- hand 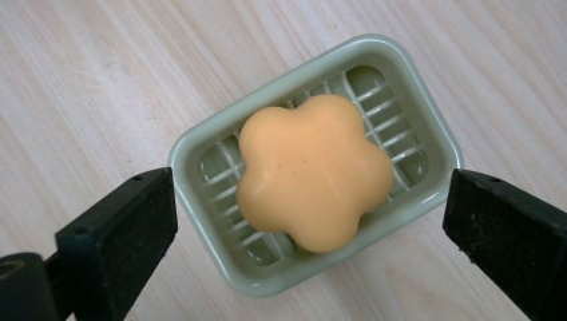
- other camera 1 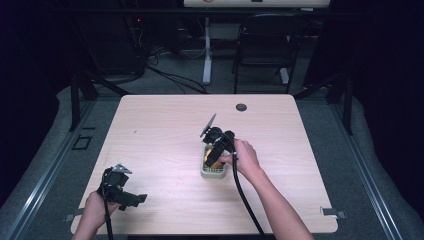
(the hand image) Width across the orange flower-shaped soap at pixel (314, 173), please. 2.3 in
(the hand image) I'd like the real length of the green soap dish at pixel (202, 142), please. 4.8 in
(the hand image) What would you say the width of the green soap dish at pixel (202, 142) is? 3.4 in
